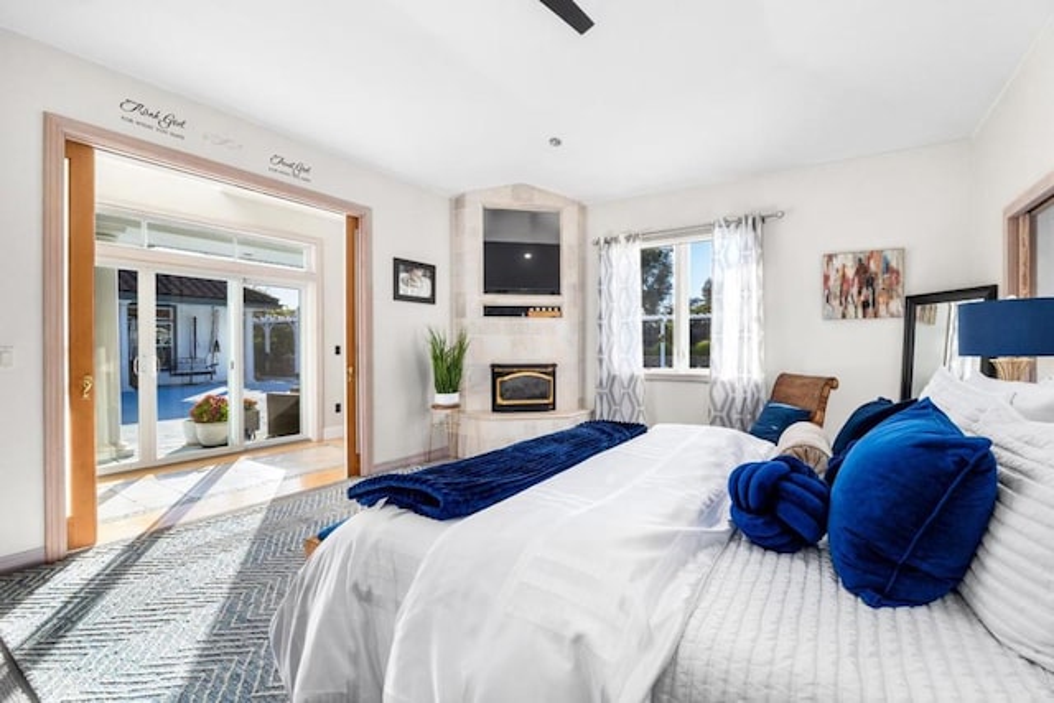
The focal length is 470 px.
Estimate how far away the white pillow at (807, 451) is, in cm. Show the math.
Edges: (780, 435), (829, 461)
True size: about 22.5 cm
Apparent size = sqrt((829 - 780)^2 + (461 - 435)^2) = 55 px
Depth = focal length * true size / apparent size = 470 * 22.5 / 55 = 192.3 cm
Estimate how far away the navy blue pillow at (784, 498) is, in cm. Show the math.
Edges: (729, 504), (828, 504)
True size: about 24.7 cm
Apparent size = 828 - 729 = 99 px
Depth = focal length * true size / apparent size = 470 * 24.7 / 99 = 117.3 cm
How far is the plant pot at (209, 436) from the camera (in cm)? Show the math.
Edges: (194, 434), (228, 434)
True size: about 34.1 cm
Apparent size = 228 - 194 = 34 px
Depth = focal length * true size / apparent size = 470 * 34.1 / 34 = 471.4 cm
